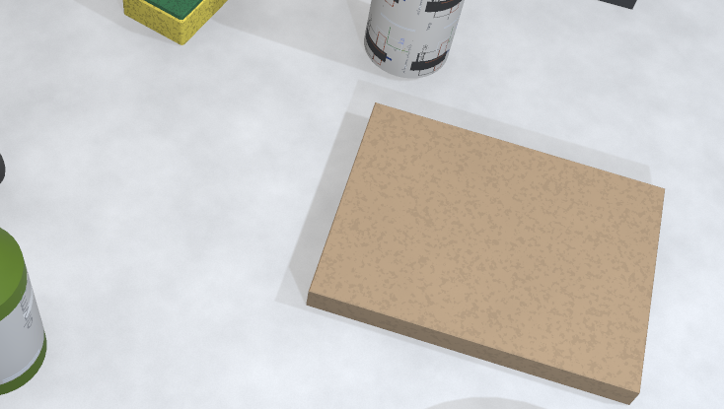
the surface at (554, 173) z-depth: 77 cm
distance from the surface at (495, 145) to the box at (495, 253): 10 cm
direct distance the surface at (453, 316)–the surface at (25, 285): 28 cm
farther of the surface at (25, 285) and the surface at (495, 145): the surface at (495, 145)
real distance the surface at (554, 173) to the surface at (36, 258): 38 cm
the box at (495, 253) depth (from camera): 72 cm
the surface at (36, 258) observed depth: 69 cm
